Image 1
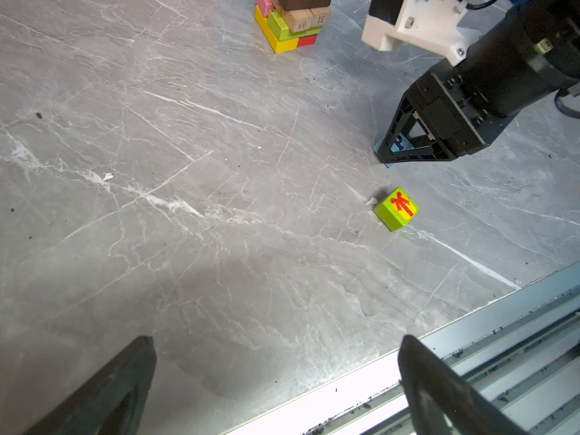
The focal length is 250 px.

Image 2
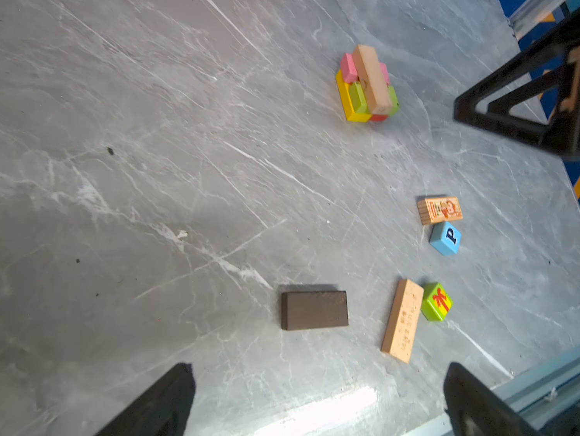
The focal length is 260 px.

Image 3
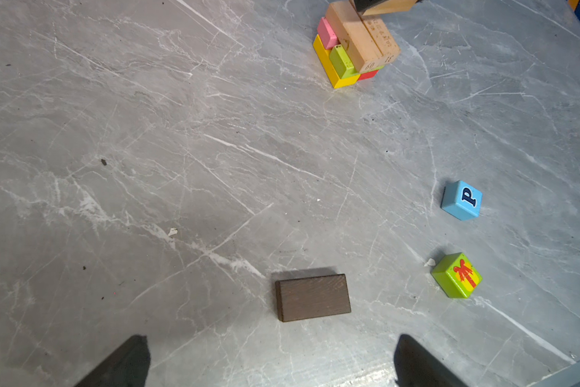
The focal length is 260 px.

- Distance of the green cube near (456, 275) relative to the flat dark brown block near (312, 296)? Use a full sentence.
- The flat dark brown block near (312, 296) and the green cube near (456, 275) sit about 14 cm from each other.
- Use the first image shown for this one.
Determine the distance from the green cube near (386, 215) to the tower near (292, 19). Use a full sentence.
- The estimated distance from the tower near (292, 19) to the green cube near (386, 215) is 22 cm.
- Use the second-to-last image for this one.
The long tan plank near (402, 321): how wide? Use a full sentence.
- For the long tan plank near (402, 321), the width is 3 cm.
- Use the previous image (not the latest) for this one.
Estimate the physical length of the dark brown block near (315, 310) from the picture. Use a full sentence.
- The overall length of the dark brown block near (315, 310) works out to 6 cm.
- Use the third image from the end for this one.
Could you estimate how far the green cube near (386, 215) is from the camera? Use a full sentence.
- The picture puts the green cube near (386, 215) at a depth of 25 cm.
